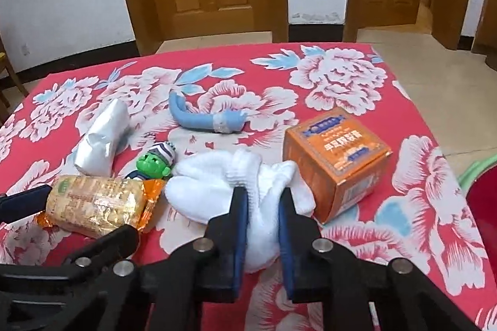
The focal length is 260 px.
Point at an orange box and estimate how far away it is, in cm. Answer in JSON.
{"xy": [338, 157], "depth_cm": 13.0}
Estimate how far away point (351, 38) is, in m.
1.53
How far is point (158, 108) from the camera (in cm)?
24.2
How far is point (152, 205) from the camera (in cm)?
15.0
